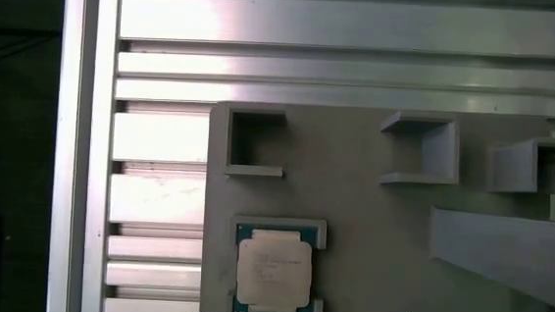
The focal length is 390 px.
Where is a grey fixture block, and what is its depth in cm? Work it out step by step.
Pixel: (548, 165)
Edges: (536, 192), (538, 138)
Span in pixels = √((538 − 536)² + (192 − 138)²) = 54 px
Real span ≈ 2.9 cm
Distance from the camera = focal length × real span ÷ span in pixels = 390 × 2.9 ÷ 54 = 20.9 cm
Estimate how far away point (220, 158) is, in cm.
24.4
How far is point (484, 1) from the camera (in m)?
0.26
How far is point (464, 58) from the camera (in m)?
0.26
